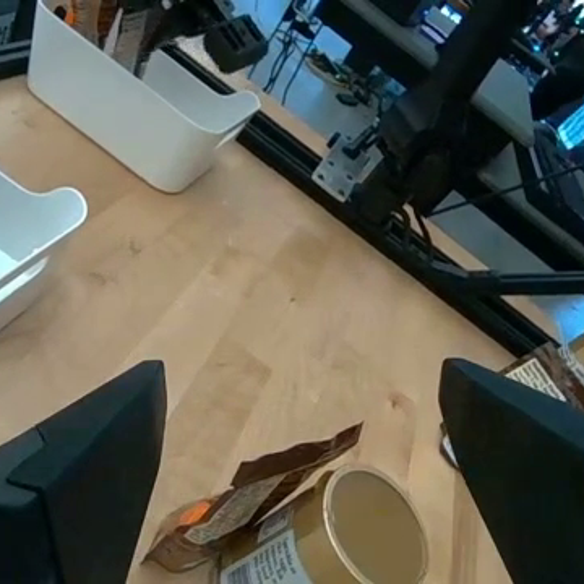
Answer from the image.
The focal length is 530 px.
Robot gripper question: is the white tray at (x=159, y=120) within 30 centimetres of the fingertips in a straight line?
nope
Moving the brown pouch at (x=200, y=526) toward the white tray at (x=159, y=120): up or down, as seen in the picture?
up
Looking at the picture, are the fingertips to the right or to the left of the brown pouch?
right
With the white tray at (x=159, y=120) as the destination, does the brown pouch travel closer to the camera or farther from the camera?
farther
